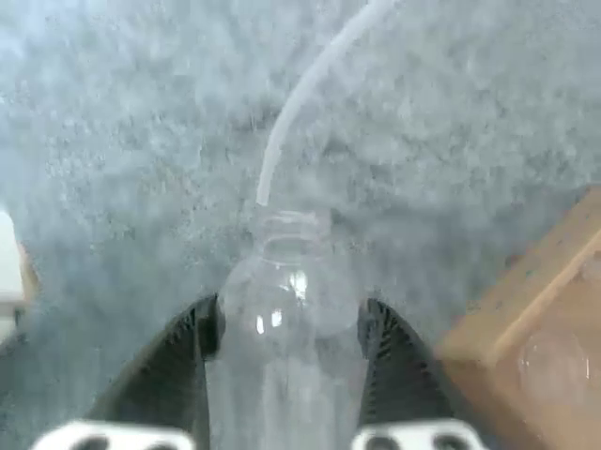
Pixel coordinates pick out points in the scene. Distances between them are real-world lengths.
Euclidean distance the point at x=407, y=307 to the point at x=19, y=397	0.180 m
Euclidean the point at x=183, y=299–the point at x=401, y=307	0.106 m
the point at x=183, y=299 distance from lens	0.200 m
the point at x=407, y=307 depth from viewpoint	0.213 m
